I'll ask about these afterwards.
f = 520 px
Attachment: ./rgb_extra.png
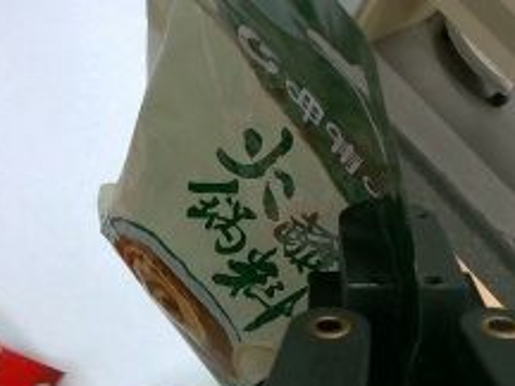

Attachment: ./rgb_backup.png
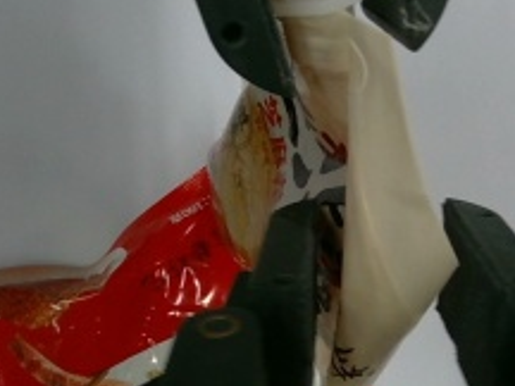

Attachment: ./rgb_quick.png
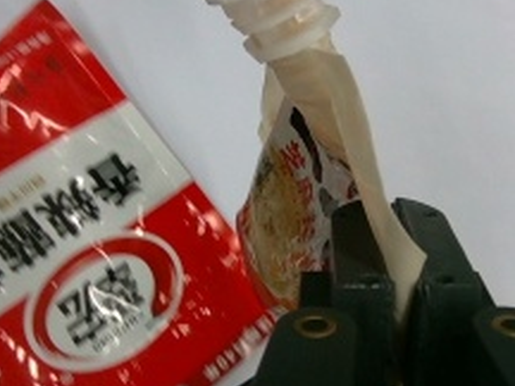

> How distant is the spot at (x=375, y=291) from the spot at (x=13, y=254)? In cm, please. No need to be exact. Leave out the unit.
26
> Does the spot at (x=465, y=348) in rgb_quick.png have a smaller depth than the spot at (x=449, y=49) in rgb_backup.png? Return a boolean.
True
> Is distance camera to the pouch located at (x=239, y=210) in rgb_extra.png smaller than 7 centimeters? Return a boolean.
False
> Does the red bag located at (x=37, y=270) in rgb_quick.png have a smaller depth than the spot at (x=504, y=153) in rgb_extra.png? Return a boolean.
True
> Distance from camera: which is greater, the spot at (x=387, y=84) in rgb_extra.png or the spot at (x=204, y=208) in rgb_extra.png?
spot at (x=387, y=84) in rgb_extra.png
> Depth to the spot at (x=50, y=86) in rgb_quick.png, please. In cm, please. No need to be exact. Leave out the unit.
30
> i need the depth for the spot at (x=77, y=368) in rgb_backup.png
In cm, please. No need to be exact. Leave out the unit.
23
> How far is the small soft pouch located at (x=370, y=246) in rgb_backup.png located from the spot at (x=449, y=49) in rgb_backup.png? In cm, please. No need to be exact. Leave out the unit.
25
